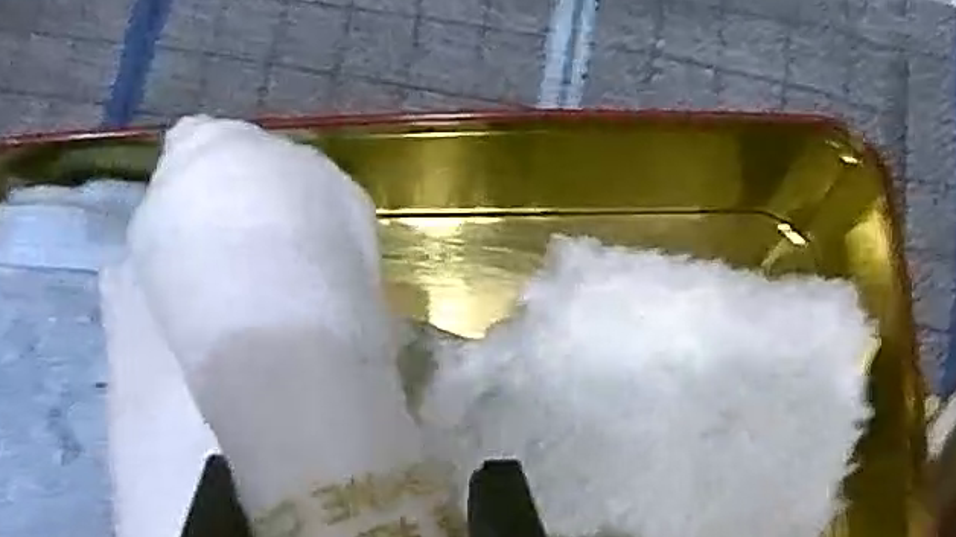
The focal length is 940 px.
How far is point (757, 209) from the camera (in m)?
0.164
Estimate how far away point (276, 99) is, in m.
0.219
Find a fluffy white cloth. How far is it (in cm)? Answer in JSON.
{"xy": [667, 402], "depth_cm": 13.2}
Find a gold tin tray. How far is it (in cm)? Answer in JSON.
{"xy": [865, 189], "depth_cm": 14.5}
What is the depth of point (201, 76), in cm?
22.5
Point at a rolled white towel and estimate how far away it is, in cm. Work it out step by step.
Position in the image: (294, 387)
Edges: (219, 449), (414, 386)
Size in pixels = sqrt((414 - 219)**2 + (449 - 386)**2) = 205 px
Real size ~ 2.9 cm
Distance from the camera = focal length * real size / size in pixels = 940 * 2.9 / 205 = 13.3 cm
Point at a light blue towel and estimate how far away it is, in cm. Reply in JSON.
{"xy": [43, 387], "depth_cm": 15.8}
